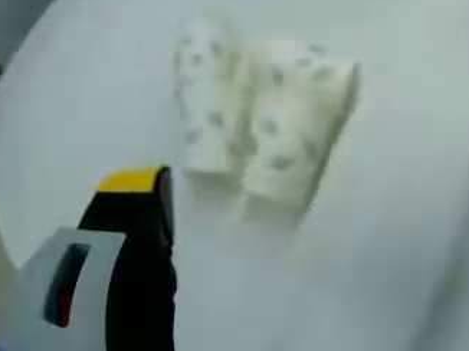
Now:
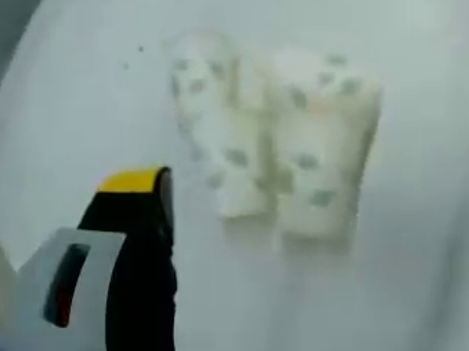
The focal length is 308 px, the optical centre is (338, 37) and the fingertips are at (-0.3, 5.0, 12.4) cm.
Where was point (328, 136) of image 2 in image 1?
[297, 111]
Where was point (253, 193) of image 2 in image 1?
[225, 154]
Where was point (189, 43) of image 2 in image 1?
[195, 24]
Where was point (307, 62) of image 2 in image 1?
[293, 49]
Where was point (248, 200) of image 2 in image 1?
[218, 158]
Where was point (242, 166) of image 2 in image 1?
[218, 127]
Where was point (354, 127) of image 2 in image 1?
[323, 107]
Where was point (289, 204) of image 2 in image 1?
[254, 166]
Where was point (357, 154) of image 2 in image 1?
[324, 133]
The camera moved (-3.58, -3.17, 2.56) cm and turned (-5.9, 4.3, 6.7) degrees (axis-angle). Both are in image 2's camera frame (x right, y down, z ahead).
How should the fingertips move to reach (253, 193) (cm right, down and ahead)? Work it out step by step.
In image 1: (225, 154)
Lens distortion: too large to triangulate
Depth by eye ≈ 20.0 cm
Right of the camera ≈ -6.3 cm
Down from the camera ≈ 11.5 cm
From the fingertips = (right, down, depth) − fingertips = (-6.3, 11.5, 20.0) − (-0.3, 5.0, 12.4) = (-6.0, 6.5, 7.6) cm
Would closing now pinch that exact spot? no
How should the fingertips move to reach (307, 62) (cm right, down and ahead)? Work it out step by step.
In image 1: (293, 49)
Lens distortion: small
With the camera's turn undone = (293, 49) rotated by (5.9, -4.3, -6.7) degrees = (269, 24)
Disparity in x = 269 − 307 = -38 px
Pixels from centre = 269 − 338 = -69 px
Depth = (focal length × move right − pixels from centre × move ahead) ÷ disparity = (308 × (-3.58) − (-69) × 2.56) ÷ (-38) = (-1102.64 − (-176.64)) ÷ (-38) = -926 ÷ (-38) = 24.4 cm
Right of the camera = (x − centre x) × depth ÷ focal length = (307 − 338) × 24.4 ÷ 308 = -2.5 cm
Down from the camera = (y − centre y) × depth ÷ focal length = (62 − 37) × 24.4 ÷ 308 = 2.0 cm
From the fingertips = (right, down, depth) − fingertips = (-2.5, 2.0, 24.4) − (-0.3, 5.0, 12.4) = (-2.2, -3.0, 12.0) cm
Would closing now pinch that exact spot? no
